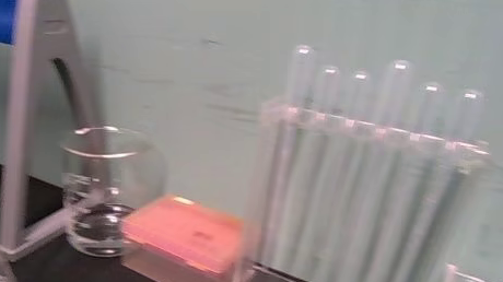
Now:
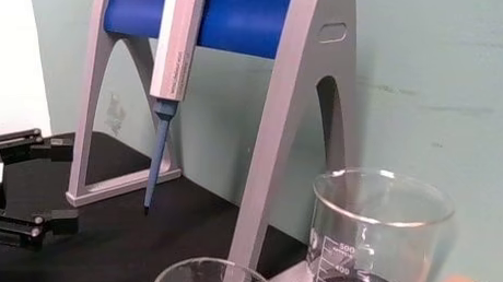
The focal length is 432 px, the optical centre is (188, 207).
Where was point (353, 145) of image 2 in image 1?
[92, 110]
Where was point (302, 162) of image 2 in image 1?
[67, 129]
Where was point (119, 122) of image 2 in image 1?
out of view
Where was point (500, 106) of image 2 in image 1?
[173, 78]
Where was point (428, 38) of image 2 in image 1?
[129, 33]
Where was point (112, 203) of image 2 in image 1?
out of view
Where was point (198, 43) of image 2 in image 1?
out of view
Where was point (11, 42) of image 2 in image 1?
out of view
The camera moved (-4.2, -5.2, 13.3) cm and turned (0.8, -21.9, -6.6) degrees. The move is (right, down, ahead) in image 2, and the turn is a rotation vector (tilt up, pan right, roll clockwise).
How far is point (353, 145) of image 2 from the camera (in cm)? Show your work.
Match in image 1: (92, 110)
Lens distortion: small
Corrected for the turn = (92, 110) rotated by (-0.8, 21.9, 6.6) degrees = (270, 116)
Shift in x = 270 − 353 = -83 px
Pixels from centre = 270 − 188 = 82 px
Depth = (focal length × move right − pixels from centre × move ahead) / shift = (432 × (-4.2) − 82 × 13.3) / (-83) = (-1814.4 − 1090.6) / (-83) = -2905 / (-83) = 35.0 cm
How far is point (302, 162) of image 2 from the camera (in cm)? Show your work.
Match in image 1: (67, 129)
Lens distortion: small
Corrected for the turn = (67, 129) rotated by (-0.8, 21.9, 6.6) degrees = (244, 134)
Shift in x = 244 − 302 = -58 px
Pixels from centre = 244 − 188 = 56 px
Depth = (focal length × move right − pixels from centre × move ahead) / shift = (432 × (-4.2) − 56 × 13.3) / (-58) = (-1814.4 − 744.8) / (-58) = -2559.2 / (-58) = 44.1 cm
